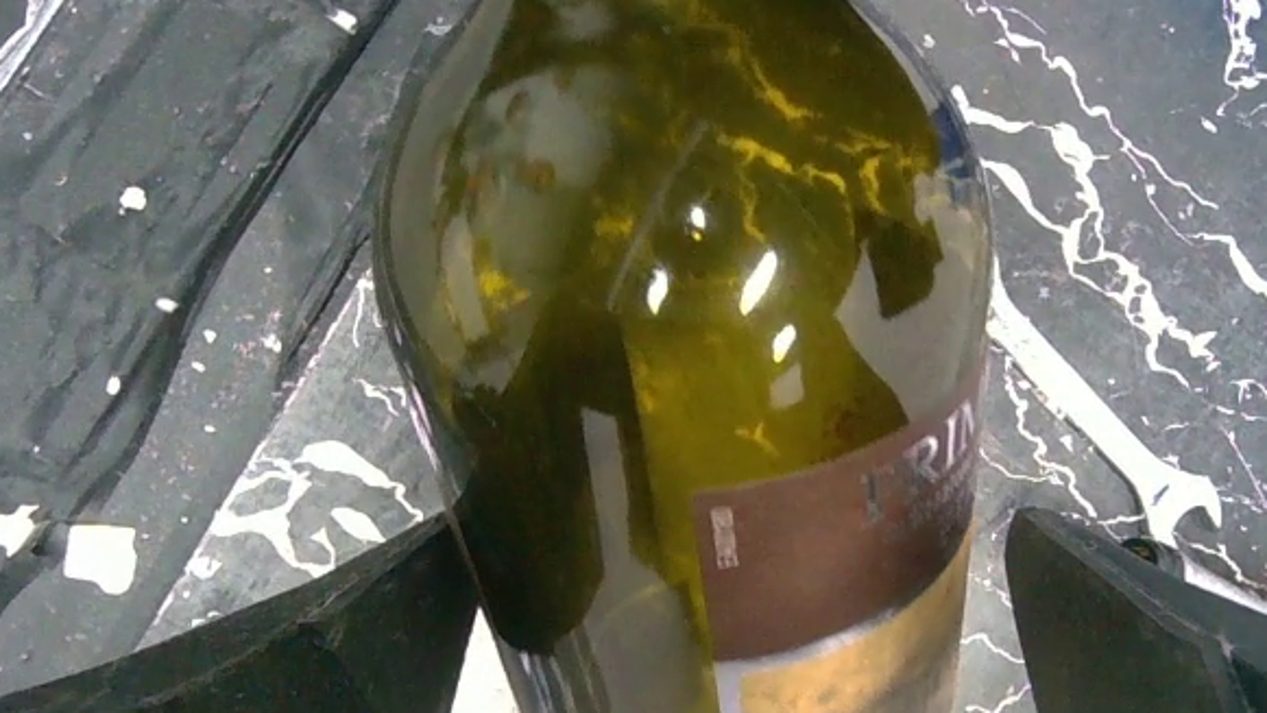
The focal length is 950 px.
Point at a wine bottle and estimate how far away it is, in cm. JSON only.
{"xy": [688, 240], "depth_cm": 8.4}
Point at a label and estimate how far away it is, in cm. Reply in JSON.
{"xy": [834, 544], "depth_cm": 10.1}
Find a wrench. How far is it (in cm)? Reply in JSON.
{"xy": [1174, 491], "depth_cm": 37.1}
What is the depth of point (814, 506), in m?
0.097
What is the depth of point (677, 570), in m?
0.100
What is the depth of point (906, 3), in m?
0.325
